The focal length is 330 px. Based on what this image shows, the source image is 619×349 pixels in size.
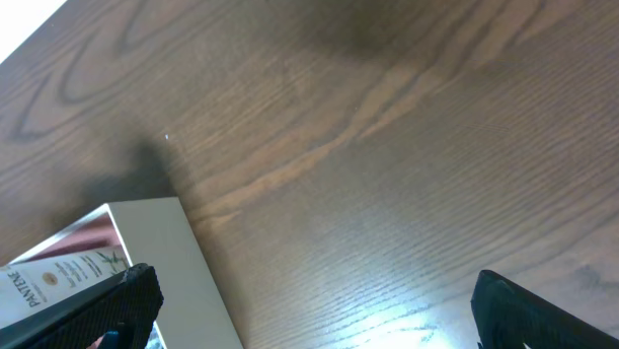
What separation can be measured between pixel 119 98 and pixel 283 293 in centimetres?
29.6

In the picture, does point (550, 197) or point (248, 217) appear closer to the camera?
point (550, 197)

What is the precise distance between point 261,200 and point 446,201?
0.576 ft

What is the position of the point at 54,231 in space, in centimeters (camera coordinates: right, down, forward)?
(-32.6, 7.3, 41.7)

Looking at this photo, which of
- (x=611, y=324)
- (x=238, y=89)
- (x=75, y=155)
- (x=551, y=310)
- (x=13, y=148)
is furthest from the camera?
(x=13, y=148)

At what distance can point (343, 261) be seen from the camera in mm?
312

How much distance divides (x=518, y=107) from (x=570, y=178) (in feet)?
0.229

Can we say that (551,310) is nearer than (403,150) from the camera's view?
Yes

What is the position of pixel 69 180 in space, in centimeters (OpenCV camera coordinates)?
(-30.2, 0.7, 41.1)

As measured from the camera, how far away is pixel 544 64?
10.45 inches

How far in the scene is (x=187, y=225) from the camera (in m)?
0.357

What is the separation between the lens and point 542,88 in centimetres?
26.6

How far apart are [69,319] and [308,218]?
26.3 centimetres

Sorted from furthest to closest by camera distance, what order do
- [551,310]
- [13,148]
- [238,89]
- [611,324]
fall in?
[13,148]
[238,89]
[611,324]
[551,310]

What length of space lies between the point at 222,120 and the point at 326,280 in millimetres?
196

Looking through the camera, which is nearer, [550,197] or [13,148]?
[550,197]

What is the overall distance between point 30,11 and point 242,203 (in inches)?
15.25

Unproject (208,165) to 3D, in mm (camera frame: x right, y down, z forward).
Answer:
(-109, -9, 354)

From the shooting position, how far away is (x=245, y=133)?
342 millimetres

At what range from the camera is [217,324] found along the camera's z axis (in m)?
0.321

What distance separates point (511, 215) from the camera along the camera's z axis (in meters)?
0.272

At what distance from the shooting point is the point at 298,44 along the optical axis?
1.070 feet

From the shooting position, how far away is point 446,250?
0.940 ft
